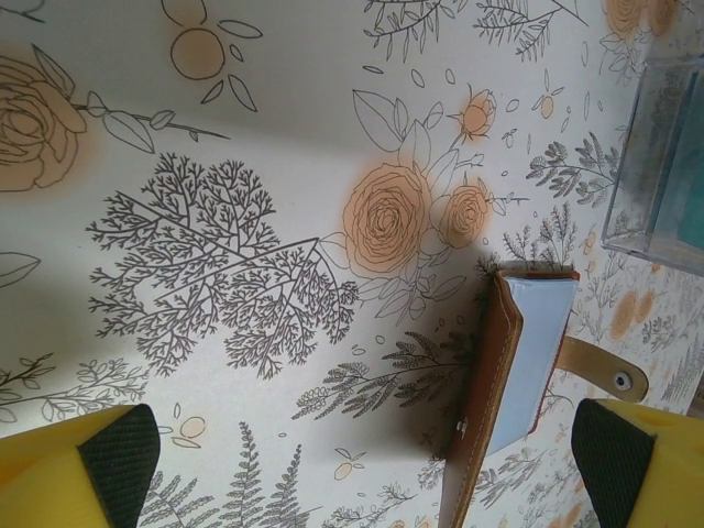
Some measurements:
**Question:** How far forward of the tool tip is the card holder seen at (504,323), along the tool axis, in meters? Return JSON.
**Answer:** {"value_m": 0.060}

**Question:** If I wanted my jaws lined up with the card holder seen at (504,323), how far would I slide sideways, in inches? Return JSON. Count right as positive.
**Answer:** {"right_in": 2.0}

